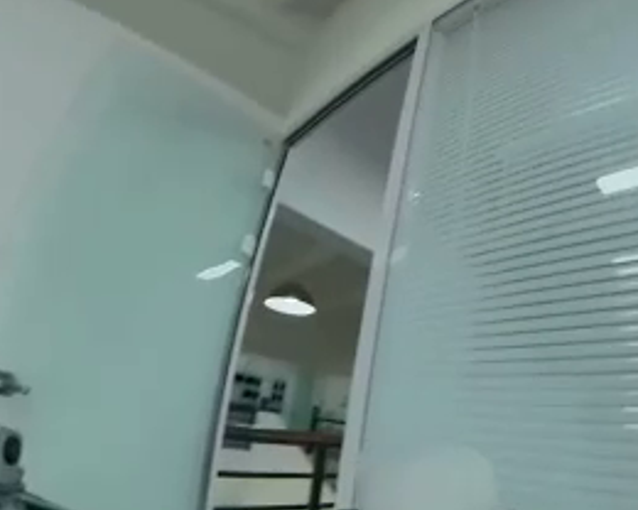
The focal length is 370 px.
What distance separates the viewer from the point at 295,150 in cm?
189.7

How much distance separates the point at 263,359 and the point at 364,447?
7.915 feet

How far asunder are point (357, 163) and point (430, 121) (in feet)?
4.140

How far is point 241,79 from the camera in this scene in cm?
198.8

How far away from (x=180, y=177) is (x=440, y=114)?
3.900ft

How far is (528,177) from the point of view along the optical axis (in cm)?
60.7

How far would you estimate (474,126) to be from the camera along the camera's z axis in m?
0.797

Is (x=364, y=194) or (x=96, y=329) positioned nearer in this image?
(x=96, y=329)

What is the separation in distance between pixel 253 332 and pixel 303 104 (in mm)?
1816

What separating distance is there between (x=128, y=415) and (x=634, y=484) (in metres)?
1.555

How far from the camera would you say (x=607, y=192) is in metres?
0.462

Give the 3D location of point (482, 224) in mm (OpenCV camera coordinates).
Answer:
(300, -66, 655)

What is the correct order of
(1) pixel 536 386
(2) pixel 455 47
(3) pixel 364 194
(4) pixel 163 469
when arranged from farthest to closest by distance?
(3) pixel 364 194 > (4) pixel 163 469 > (2) pixel 455 47 > (1) pixel 536 386

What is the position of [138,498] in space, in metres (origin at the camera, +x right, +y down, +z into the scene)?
(-0.740, 0.869, 1.213)

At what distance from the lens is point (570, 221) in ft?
1.637

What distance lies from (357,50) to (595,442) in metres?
1.684

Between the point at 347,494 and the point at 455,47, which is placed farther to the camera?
the point at 455,47

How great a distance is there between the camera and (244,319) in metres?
1.644

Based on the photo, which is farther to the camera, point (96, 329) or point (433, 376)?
point (96, 329)

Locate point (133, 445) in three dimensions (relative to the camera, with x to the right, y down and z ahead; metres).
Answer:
(-0.739, 0.674, 1.283)

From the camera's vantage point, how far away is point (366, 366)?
74.9cm

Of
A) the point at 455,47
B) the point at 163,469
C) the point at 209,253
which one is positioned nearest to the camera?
the point at 455,47

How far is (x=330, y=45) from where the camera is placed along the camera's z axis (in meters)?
1.946
